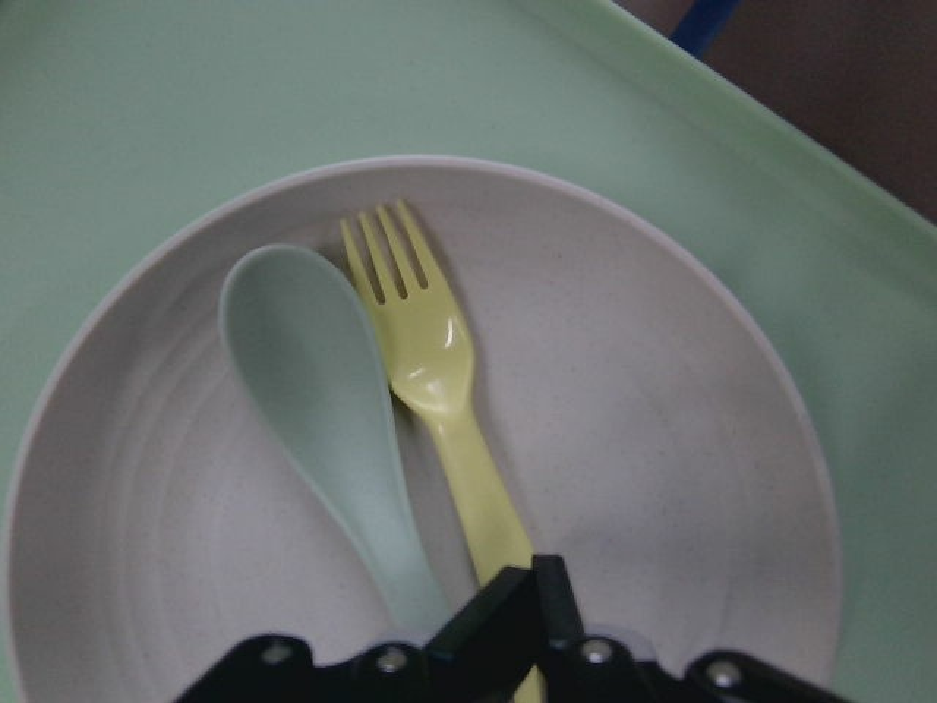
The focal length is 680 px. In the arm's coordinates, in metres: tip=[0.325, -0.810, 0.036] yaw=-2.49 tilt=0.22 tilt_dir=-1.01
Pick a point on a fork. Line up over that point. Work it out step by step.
Fork: at (425, 337)
Going straight down, the gripper lands at: (513, 572)
Gap right in the image: about -0.023 m
Gap up in the image: about 0.065 m
Image right, in the arm's axes = (cos(yaw), sin(yaw)) = (cos(-2.49), sin(-2.49)) = (-0.795, -0.606)
Image up, in the arm's axes = (-sin(yaw), cos(yaw)) = (0.606, -0.795)
Move = gap right * image right + gap up * image up = -0.023 * (-0.795, -0.606) + 0.065 * (0.606, -0.795) = (0.058, -0.038) m
Goal = tip + move = (0.325, -0.810) + (0.058, -0.038) = (0.383, -0.848) m
Length of the move = sqrt(0.058^2 + (-0.038)^2) = 0.069 m
Lined up before the move (within 0.02 m)? 0.069 >= 0.02, so no
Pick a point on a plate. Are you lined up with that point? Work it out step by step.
Plate: at (646, 423)
Going straight down, the gripper lands at: (513, 572)
Gap right in the image: about 0.037 m
Gap up in the image: about 0.041 m
Image right, in the arm's axes = (cos(yaw), sin(yaw)) = (cos(-2.49), sin(-2.49)) = (-0.795, -0.606)
Image up, in the arm's axes = (-sin(yaw), cos(yaw)) = (0.606, -0.795)
Move = gap right * image right + gap up * image up = 0.037 * (-0.795, -0.606) + 0.041 * (0.606, -0.795) = (-0.005, -0.055) m
Goal = tip + move = (0.325, -0.810) + (-0.005, -0.055) = (0.320, -0.865) m
Length of the move = sqrt((-0.005)^2 + (-0.055)^2) = 0.055 m
Lined up (within 0.02 m)? 0.055 >= 0.02, so no
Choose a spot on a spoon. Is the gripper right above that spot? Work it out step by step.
Spoon: at (297, 336)
Going straight down, the gripper lands at: (513, 572)
Gap right in the image: about -0.058 m
Gap up in the image: about 0.067 m
Image right, in the arm's axes = (cos(yaw), sin(yaw)) = (cos(-2.49), sin(-2.49)) = (-0.795, -0.606)
Image up, in the arm's axes = (-sin(yaw), cos(yaw)) = (0.606, -0.795)
Move = gap right * image right + gap up * image up = -0.058 * (-0.795, -0.606) + 0.067 * (0.606, -0.795) = (0.087, -0.018) m
Goal = tip + move = (0.325, -0.810) + (0.087, -0.018) = (0.412, -0.828) m
Length of the move = sqrt(0.087^2 + (-0.018)^2) = 0.089 m
Lined up (within 0.02 m)? 0.089 >= 0.02, so no
